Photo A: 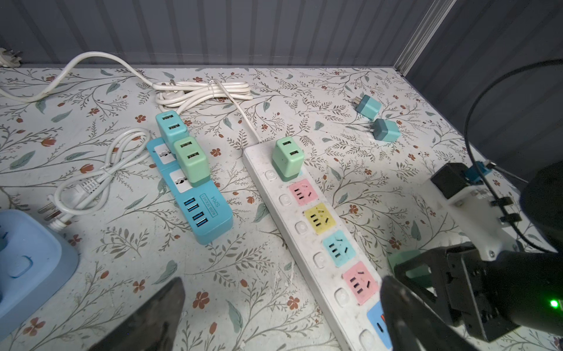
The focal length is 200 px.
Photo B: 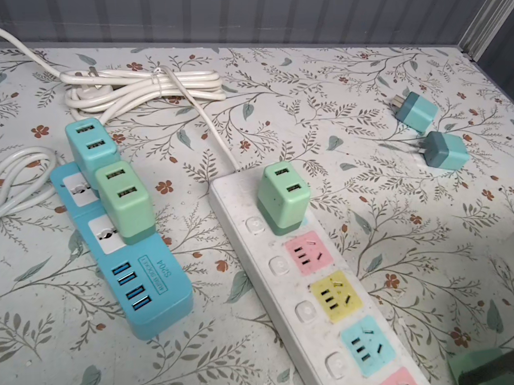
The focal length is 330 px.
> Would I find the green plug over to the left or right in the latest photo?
Left
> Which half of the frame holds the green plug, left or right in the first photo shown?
Left
